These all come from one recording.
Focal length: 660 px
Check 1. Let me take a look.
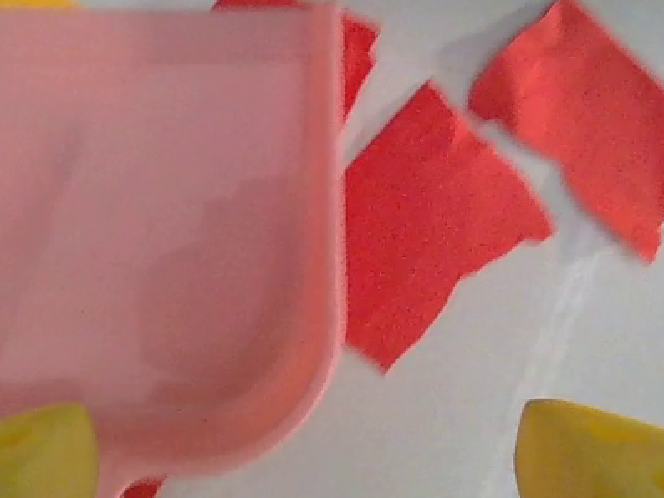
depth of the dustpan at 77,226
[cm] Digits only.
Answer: 19
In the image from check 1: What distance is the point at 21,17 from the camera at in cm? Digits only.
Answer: 18
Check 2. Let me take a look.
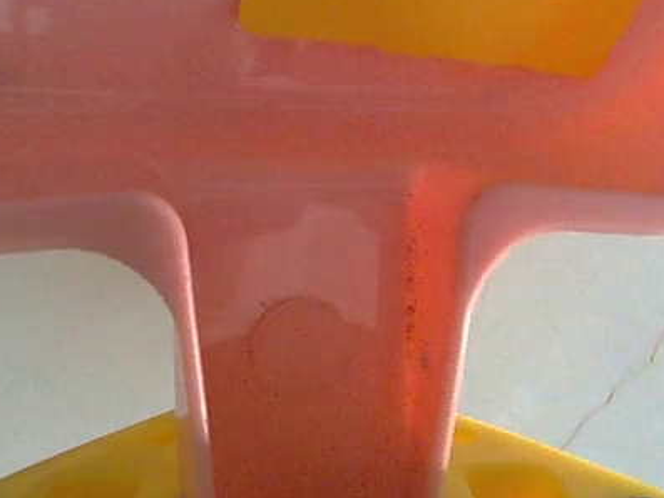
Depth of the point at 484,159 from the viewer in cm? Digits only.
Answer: 7
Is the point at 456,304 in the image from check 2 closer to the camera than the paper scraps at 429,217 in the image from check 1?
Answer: Yes
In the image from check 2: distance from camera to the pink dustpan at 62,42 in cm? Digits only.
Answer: 8
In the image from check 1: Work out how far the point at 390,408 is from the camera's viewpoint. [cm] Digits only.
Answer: 20
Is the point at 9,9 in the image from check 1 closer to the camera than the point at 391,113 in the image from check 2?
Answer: No
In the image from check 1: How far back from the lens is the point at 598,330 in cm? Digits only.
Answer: 20
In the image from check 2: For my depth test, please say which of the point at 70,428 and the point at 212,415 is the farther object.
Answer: point at 70,428
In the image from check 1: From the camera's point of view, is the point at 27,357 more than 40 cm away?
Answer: No
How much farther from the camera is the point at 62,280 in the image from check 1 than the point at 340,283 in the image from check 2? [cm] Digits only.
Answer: 12
